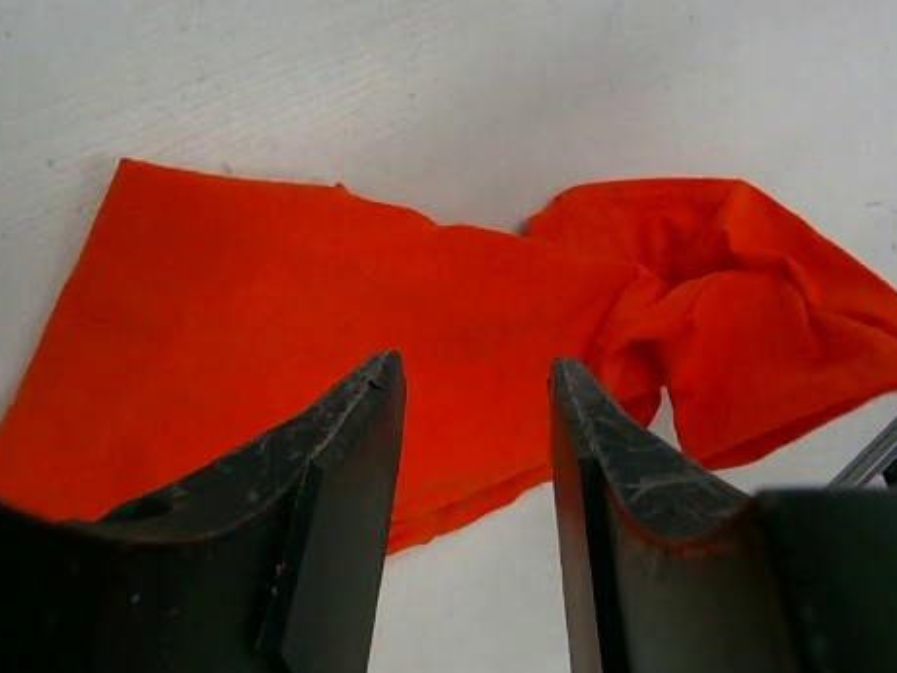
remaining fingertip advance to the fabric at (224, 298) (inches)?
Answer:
Approx. 4 inches.
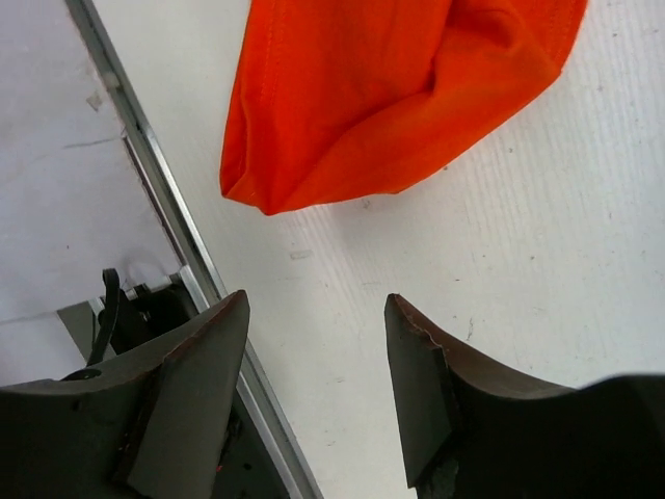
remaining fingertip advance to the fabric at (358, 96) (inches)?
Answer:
Approx. 4 inches.
